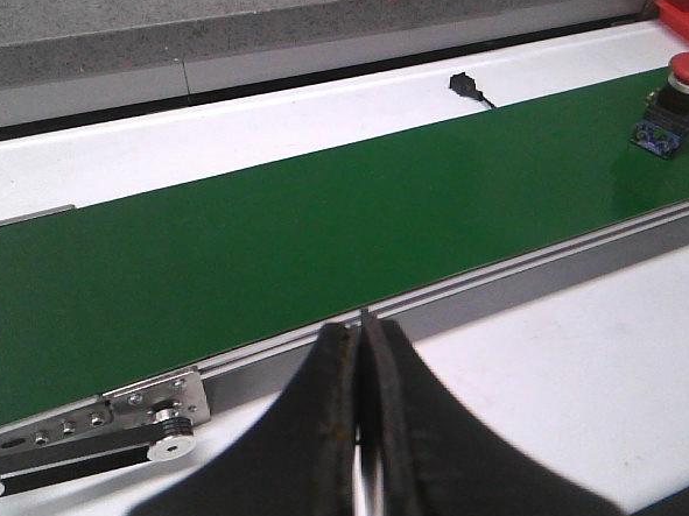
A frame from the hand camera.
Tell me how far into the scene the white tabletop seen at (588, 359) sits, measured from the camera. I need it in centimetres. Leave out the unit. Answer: 41.8
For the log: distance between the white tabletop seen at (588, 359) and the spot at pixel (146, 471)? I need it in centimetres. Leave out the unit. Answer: 30.9
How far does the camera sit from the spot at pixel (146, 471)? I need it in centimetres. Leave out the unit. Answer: 36.6
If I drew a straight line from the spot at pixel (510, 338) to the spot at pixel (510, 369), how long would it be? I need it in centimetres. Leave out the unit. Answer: 2.6
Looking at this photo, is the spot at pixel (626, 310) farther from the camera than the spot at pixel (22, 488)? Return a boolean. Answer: true
